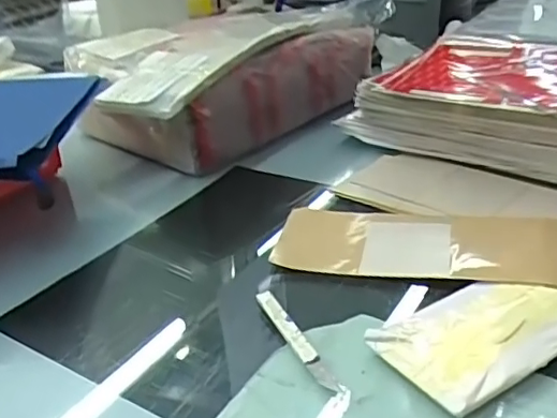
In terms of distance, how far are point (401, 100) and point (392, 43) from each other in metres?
0.346

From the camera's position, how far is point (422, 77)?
25.12 inches

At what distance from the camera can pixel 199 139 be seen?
2.040ft

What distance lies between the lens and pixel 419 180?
57.9cm

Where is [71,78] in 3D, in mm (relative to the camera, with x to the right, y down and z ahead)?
(-222, -140, 675)

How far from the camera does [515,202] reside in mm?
551

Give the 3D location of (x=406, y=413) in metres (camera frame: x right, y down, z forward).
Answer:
(0.070, 0.113, 0.340)

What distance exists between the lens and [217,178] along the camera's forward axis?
0.634m

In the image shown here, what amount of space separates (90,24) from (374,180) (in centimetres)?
62.4

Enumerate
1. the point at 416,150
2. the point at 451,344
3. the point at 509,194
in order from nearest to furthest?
1. the point at 451,344
2. the point at 509,194
3. the point at 416,150

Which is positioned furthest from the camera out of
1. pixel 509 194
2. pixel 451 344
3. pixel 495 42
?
pixel 495 42

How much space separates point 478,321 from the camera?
395 mm

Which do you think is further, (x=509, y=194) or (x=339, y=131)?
(x=339, y=131)

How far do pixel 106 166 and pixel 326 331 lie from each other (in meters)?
0.434

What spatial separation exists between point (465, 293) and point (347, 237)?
12.2 cm

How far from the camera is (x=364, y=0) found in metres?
0.769

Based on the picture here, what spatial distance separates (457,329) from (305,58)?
409 mm

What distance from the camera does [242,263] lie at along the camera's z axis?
1.296 meters

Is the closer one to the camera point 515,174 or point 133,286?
point 515,174

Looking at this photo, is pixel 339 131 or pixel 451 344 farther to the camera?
pixel 339 131

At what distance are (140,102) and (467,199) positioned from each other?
311mm

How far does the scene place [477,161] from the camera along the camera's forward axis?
59.4 cm

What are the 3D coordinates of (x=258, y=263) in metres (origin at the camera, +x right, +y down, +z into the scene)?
(-0.043, 0.115, 1.319)
